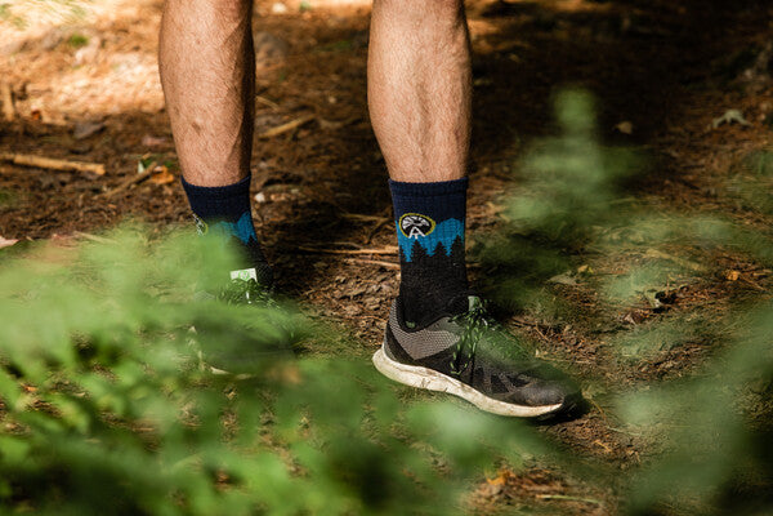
> How far is the white rubber sole near 452,387 to point 456,120?
1 ft.
> Estimate how far from the lens point 595,167 is.
6 ft.
> Can you tell how far the black trail running shoe near 473,363 is from the camera?
4 ft.
> What's the camera's distance to the white rubber sole near 452,387?
4 ft.
> Figure out whether point 710,342 or point 677,172 is nearer the camera.
Point 710,342.
